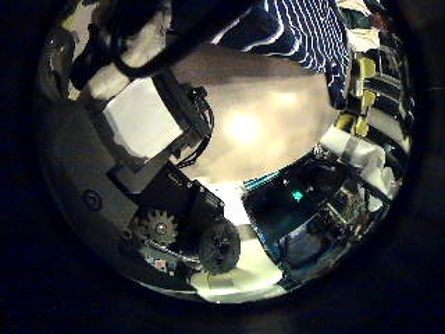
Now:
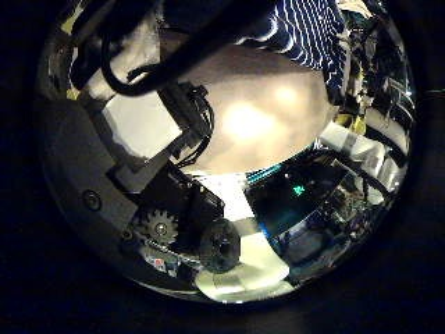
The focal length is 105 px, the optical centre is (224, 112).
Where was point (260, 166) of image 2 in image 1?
[260, 171]
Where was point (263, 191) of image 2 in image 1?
[262, 197]
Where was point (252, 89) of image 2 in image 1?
[253, 93]
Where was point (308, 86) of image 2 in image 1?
[309, 91]
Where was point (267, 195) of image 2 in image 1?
[266, 201]
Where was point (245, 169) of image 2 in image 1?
[244, 174]
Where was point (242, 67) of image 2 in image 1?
[243, 69]
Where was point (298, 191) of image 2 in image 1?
[296, 197]
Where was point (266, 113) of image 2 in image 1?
[267, 117]
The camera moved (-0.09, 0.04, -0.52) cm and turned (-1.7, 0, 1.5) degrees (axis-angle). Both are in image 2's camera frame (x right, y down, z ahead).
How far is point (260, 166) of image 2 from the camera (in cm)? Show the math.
In image 1: (260, 171)
Lens distortion: too large to triangulate
Depth ≈ 19.8 cm
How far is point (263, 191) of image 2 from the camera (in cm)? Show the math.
In image 1: (262, 197)
Lens distortion: too large to triangulate
Depth ≈ 33.1 cm
